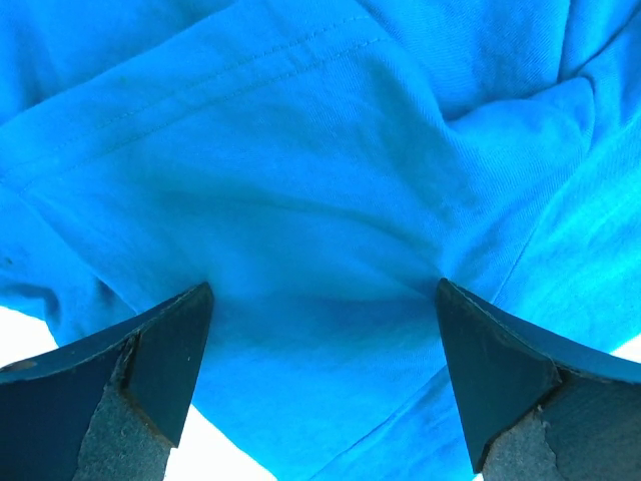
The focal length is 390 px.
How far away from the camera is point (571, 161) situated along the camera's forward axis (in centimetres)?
12.2

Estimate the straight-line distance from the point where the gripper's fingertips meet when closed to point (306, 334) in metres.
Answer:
0.019

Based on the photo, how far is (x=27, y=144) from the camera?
0.405 feet

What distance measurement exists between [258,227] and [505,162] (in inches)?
3.26

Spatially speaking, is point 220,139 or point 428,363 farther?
point 428,363

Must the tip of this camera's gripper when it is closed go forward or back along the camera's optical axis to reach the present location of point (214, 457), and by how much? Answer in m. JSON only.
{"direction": "forward", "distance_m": 0.067}

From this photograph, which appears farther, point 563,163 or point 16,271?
point 16,271

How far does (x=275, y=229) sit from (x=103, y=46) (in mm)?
77

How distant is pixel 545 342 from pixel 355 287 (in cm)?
7.1

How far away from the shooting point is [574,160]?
0.122 meters

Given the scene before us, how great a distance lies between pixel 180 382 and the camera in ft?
0.384

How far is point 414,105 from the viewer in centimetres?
11.6

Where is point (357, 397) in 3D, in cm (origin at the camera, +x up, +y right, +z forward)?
(-6.6, 1.3, 16.6)

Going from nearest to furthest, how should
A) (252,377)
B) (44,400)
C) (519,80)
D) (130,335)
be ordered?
(44,400) → (130,335) → (519,80) → (252,377)

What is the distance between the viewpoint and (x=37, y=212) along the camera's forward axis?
0.134 metres

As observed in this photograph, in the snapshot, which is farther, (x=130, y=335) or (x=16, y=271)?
(x=16, y=271)

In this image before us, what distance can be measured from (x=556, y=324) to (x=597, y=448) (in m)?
0.103

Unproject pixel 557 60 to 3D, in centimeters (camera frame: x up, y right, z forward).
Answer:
(5.3, 6.8, 11.4)

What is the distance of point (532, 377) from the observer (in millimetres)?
80

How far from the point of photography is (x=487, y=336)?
10.1 centimetres

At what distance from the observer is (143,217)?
0.135m

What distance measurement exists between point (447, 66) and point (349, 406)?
0.447ft

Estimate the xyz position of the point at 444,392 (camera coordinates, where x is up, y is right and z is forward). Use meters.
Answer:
(-0.063, 0.050, 0.165)

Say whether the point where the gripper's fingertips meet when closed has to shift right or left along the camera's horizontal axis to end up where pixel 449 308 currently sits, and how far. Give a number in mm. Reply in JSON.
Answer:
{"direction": "right", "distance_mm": 43}

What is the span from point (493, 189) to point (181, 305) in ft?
0.340

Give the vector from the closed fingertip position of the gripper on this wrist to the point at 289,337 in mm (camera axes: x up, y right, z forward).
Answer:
(-19, -13, 6)

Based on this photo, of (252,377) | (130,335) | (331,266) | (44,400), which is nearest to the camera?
(44,400)
